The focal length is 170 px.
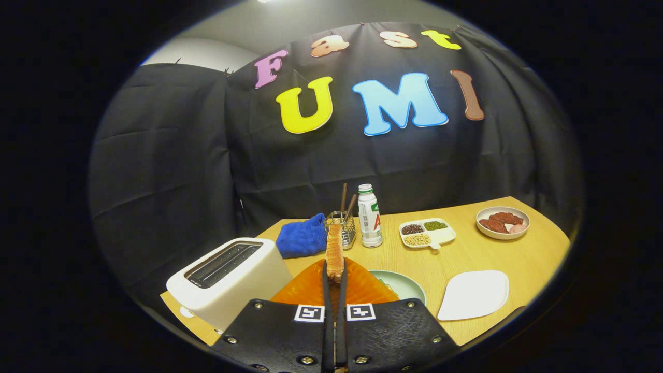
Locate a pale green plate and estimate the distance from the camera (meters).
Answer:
[404,284], 0.263 meters

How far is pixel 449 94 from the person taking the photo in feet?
1.52

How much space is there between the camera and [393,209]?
68.0 cm

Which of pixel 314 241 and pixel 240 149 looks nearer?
pixel 314 241

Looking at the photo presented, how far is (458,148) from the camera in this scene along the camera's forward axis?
0.53 metres

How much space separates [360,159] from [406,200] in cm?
27.0

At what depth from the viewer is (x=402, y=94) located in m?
0.54

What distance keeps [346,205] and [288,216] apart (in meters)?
0.33

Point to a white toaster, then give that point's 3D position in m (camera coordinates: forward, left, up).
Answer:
(228, 280), at (0.149, 0.133, -0.122)

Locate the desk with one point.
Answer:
[482, 254]

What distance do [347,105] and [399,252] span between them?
65.7cm

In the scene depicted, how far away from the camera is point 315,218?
22.22 inches

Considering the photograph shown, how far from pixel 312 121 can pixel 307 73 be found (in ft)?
1.07

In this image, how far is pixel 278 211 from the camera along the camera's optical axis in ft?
2.83

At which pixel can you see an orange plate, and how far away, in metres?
[311, 287], 0.092 metres

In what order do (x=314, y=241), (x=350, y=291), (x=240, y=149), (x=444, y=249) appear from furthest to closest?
(x=240, y=149) > (x=314, y=241) > (x=444, y=249) > (x=350, y=291)

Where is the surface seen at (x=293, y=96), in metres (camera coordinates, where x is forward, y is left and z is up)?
(0.686, 0.209, 0.543)

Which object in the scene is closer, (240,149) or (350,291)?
(350,291)

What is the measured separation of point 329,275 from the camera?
0.11 m

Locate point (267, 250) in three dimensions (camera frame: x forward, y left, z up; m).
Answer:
(0.234, 0.108, -0.102)

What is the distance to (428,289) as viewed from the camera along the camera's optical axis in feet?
0.80
